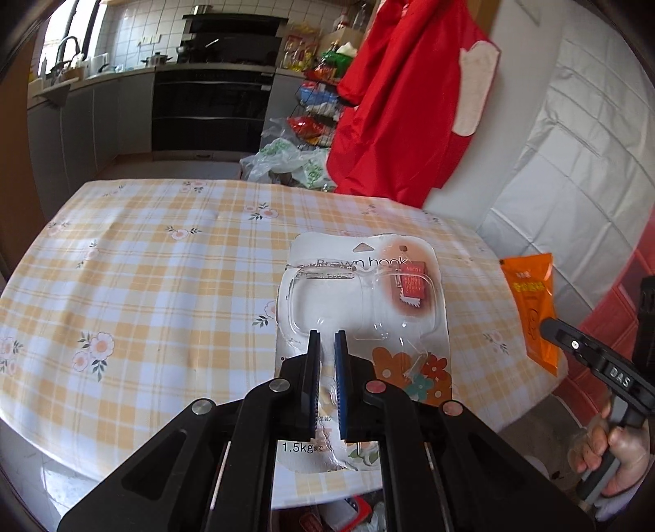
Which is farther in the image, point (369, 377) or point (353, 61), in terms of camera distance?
point (353, 61)

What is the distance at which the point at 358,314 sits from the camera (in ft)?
0.487

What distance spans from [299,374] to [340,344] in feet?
0.089

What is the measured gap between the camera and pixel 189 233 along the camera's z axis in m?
0.379

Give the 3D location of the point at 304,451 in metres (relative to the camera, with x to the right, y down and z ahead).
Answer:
(-0.012, 0.098, 0.111)

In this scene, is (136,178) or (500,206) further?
(136,178)

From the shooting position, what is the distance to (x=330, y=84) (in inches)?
40.83

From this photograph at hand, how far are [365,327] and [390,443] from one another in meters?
0.095

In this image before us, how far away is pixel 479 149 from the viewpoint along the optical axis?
1.901 feet

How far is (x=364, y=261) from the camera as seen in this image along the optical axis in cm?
17.0

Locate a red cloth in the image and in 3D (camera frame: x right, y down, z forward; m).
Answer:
[405,102], at (0.184, -0.387, 0.462)

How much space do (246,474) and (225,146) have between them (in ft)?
6.787

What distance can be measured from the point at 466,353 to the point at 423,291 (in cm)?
28.7

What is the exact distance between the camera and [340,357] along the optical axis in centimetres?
9.8

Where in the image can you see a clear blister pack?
(364, 311)

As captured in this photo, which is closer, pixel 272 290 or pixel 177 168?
pixel 272 290

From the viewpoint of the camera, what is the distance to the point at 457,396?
0.949 ft

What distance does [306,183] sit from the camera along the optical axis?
3.655ft

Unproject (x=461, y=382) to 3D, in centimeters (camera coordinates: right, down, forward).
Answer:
(20.1, 16.4, 30.8)
